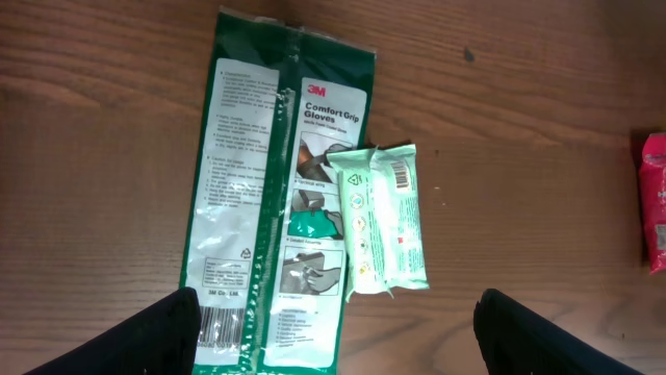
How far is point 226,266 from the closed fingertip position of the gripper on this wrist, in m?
0.192

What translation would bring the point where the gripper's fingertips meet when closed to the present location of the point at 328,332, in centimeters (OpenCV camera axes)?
(-0.5, 9.0, 19.3)

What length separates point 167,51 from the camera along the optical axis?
0.263m

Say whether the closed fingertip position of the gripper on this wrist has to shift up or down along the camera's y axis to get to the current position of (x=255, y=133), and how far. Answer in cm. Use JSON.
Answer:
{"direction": "up", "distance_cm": 7.7}

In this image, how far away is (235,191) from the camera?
0.269 metres

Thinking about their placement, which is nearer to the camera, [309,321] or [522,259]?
[309,321]

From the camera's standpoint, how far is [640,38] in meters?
0.408

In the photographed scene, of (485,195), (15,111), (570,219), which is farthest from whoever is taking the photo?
(570,219)

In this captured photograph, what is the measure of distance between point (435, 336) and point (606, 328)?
23.1 centimetres

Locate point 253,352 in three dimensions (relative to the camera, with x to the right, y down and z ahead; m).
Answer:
(-0.066, 0.132, 0.269)

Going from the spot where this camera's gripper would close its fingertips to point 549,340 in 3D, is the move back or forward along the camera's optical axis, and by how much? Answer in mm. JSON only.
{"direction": "back", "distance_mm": 30}

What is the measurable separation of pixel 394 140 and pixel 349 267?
0.124 meters

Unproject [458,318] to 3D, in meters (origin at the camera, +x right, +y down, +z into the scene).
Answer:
(0.123, 0.131, 0.338)

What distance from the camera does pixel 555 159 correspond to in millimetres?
372

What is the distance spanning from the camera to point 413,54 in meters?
0.323

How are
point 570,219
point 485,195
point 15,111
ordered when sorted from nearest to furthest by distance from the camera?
point 15,111
point 485,195
point 570,219

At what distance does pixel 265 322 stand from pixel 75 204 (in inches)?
6.61

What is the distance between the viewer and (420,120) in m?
0.325

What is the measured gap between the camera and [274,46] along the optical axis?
280mm

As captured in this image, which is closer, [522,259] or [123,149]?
[123,149]

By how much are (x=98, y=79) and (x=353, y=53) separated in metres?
0.204

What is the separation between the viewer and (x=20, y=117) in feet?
0.778

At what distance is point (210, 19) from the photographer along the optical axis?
27.2 centimetres

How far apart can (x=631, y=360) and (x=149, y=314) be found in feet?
1.804

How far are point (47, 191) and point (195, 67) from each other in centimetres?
14.1

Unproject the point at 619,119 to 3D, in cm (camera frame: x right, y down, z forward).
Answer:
(33.9, -8.2, 39.9)
